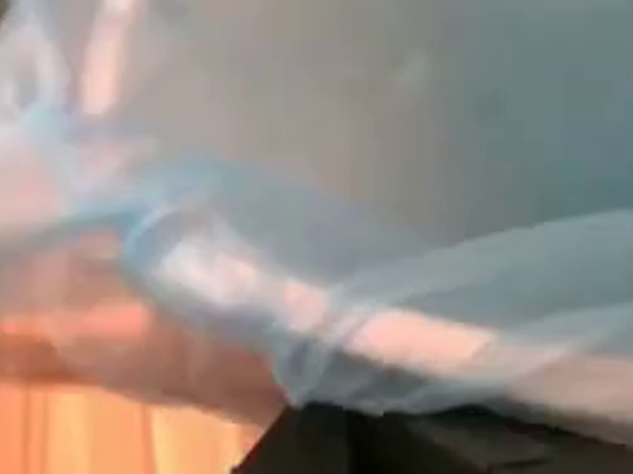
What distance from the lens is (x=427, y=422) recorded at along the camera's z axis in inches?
3.40

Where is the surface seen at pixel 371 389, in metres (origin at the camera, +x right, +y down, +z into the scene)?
(0.006, 0.016, 0.088)

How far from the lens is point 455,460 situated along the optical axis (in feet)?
0.239

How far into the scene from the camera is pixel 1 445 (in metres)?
0.457

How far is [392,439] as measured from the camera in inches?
3.25

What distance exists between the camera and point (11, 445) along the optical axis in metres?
0.454

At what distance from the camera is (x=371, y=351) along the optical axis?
0.088 metres

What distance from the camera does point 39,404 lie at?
0.456 metres

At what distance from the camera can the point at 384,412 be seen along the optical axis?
8.7cm

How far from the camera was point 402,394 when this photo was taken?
0.086m
